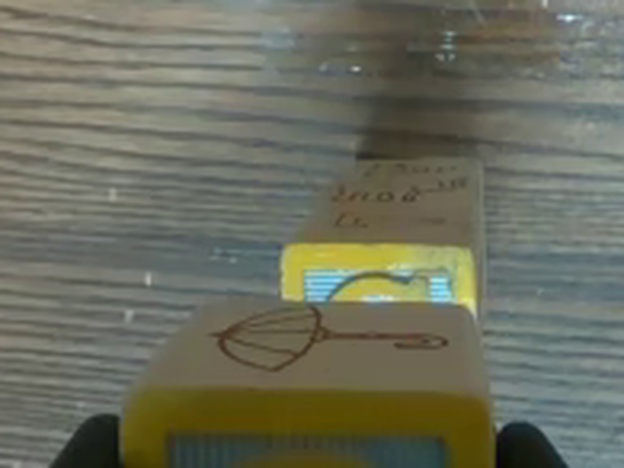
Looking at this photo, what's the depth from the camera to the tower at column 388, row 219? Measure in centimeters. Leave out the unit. 17.4
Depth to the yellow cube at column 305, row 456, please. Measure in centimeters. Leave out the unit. 8.4
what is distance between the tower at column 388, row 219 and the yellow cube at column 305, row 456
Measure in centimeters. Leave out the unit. 9.3
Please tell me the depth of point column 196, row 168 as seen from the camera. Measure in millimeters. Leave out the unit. 254
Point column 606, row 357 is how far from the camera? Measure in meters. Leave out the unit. 0.247
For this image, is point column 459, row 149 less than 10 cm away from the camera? no
